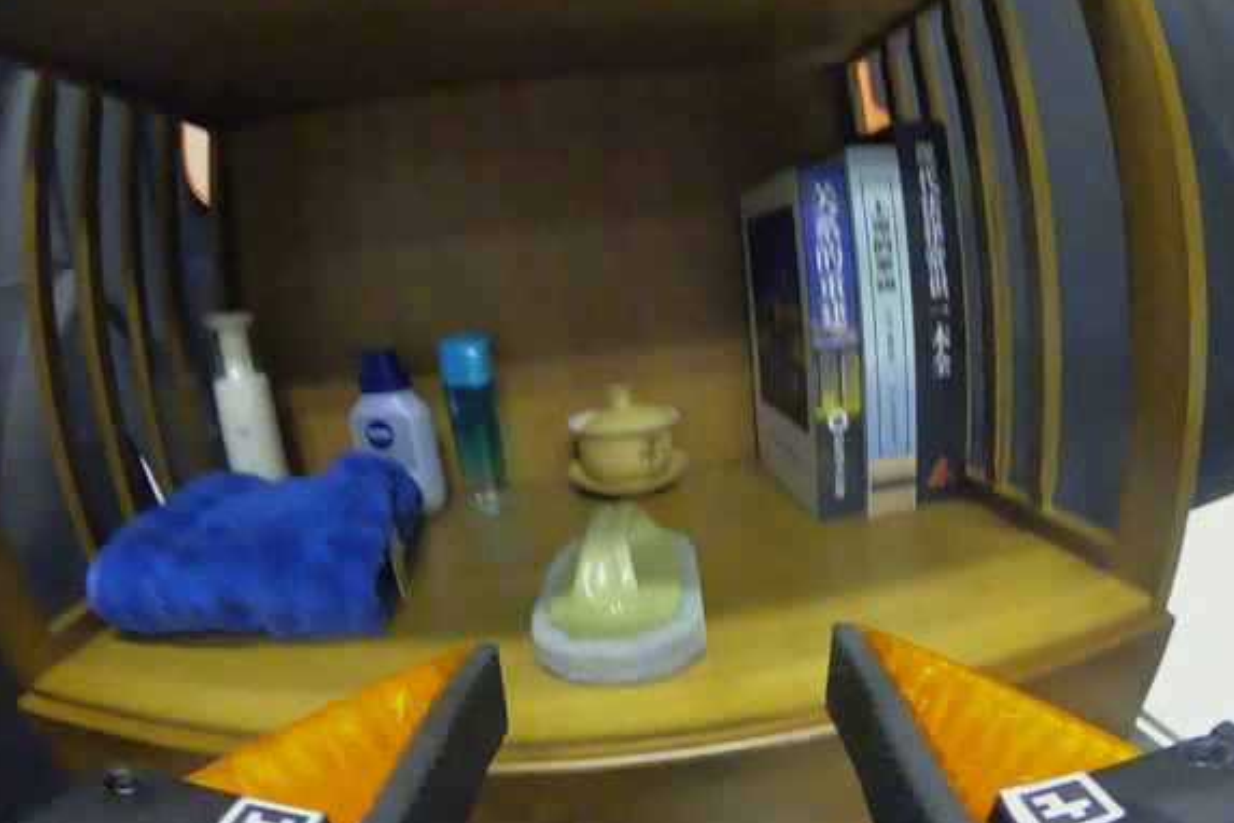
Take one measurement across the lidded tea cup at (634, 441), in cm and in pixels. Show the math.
Actual size ≈ 7.7 cm
Opposite edges: (567, 441), (675, 441)
Size in pixels = 675 - 567 = 108 px
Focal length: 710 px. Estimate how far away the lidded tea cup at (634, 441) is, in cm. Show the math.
Distance = focal length × actual size / size in pixels = 710 × 7.7 / 108 = 50.6 cm
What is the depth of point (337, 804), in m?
0.075
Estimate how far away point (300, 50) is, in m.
0.363
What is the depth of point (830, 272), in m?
0.395
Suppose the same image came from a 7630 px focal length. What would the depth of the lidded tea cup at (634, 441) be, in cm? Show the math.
Distance = focal length × actual size / size in pixels = 7630 × 7.7 / 108 = 544.0 cm
